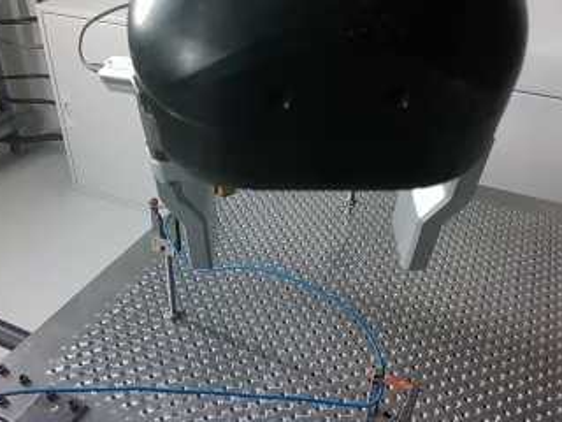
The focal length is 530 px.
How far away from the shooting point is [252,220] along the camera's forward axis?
84.2 centimetres

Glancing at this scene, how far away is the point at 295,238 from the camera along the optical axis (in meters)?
0.81

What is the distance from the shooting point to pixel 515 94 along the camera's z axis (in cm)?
127.3

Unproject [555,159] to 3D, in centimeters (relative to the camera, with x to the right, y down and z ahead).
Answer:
(65.6, -12.3, 130.1)

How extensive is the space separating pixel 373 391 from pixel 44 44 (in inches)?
67.16

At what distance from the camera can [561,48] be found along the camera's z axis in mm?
1307

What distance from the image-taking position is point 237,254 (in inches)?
30.30

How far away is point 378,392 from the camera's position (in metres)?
0.56

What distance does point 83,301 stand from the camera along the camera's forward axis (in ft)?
2.20

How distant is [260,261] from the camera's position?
29.90 inches

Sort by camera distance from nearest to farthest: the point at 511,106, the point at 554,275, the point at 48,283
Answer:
the point at 554,275 → the point at 511,106 → the point at 48,283

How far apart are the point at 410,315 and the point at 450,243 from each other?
0.599ft

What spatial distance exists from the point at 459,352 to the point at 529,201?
0.40 meters

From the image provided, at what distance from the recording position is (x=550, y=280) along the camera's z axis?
745mm

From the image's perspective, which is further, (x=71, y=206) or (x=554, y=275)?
(x=71, y=206)

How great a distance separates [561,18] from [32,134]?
6.637ft

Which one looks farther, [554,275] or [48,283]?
[48,283]

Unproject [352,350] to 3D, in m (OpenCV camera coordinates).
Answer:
(0.084, 0.165, 0.627)

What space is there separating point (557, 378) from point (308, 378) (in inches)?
11.08

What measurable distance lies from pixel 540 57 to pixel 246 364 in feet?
3.75

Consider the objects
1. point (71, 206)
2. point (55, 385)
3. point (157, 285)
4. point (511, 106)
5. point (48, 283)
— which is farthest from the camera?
point (71, 206)

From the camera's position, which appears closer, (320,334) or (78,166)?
(320,334)

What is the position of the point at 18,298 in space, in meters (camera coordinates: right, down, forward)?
(-0.812, 0.269, 1.630)
